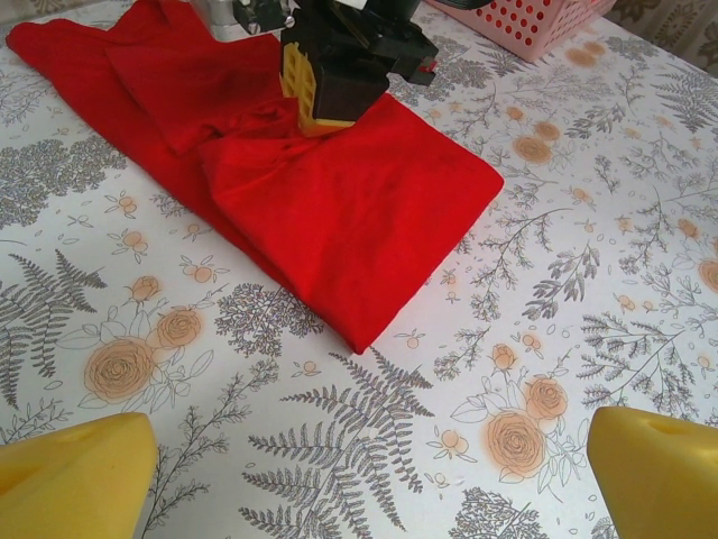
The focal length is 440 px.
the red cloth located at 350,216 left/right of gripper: left
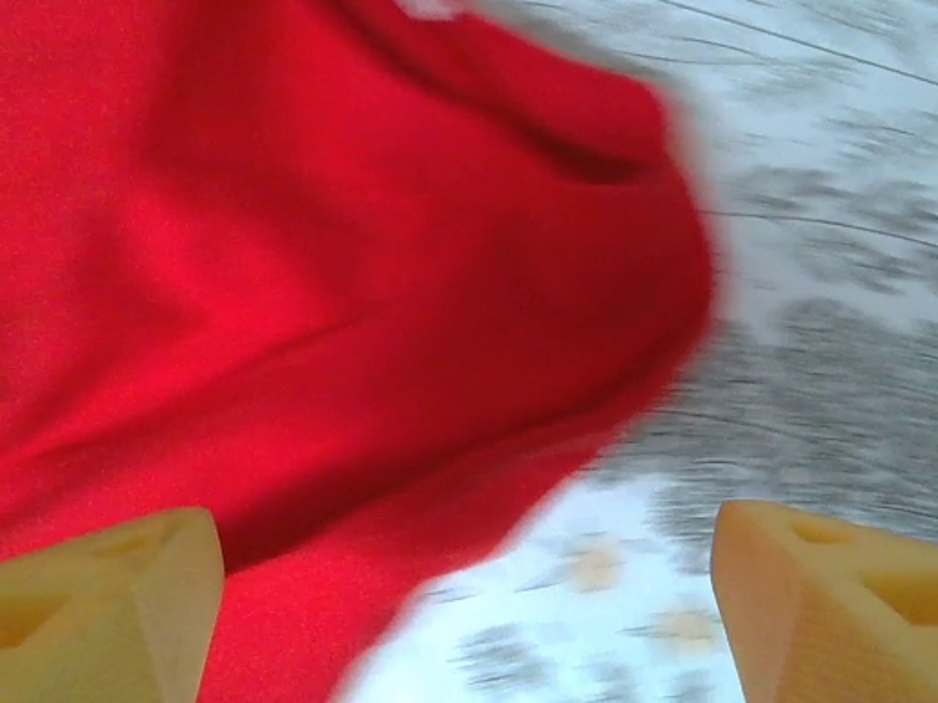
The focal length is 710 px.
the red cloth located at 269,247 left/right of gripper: left
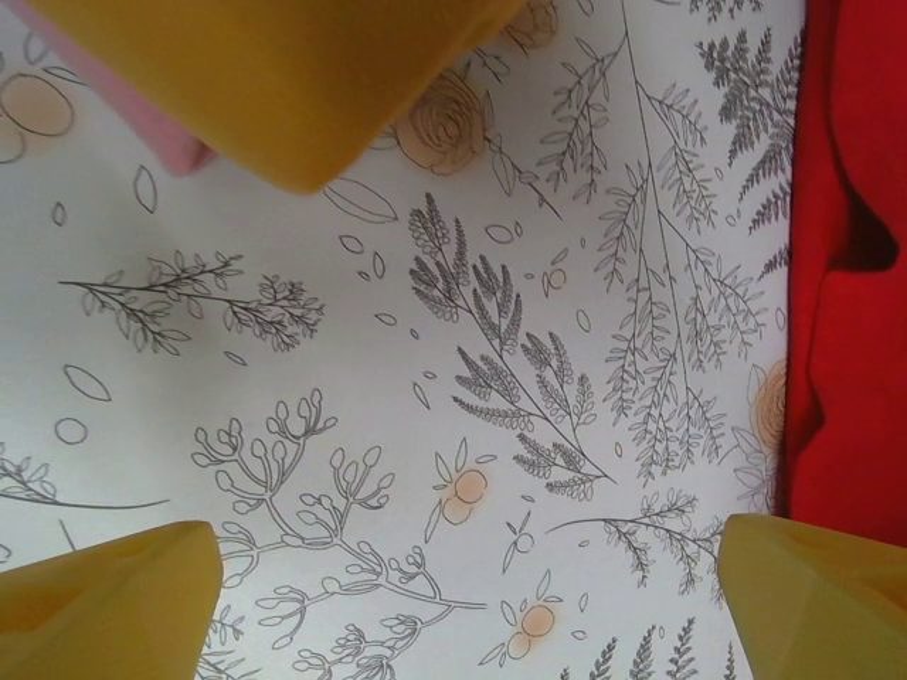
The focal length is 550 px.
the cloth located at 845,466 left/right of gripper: right
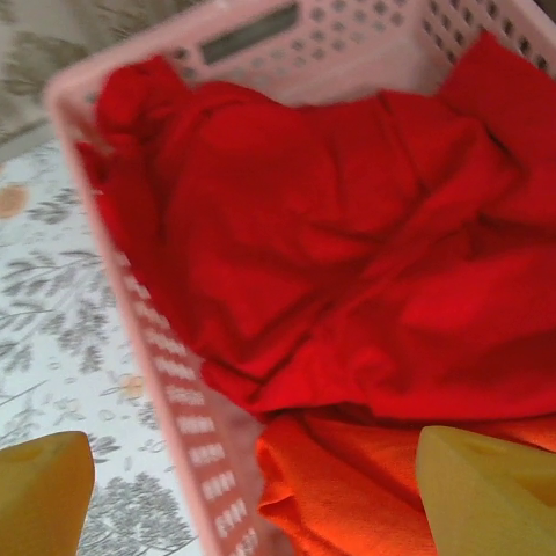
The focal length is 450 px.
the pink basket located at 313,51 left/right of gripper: right
